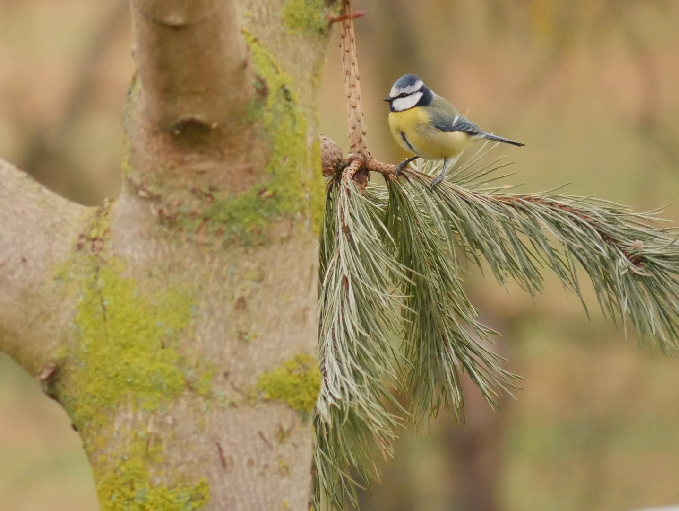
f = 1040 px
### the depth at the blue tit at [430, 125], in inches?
approx. 31.1 in

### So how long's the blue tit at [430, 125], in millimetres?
approx. 108 mm

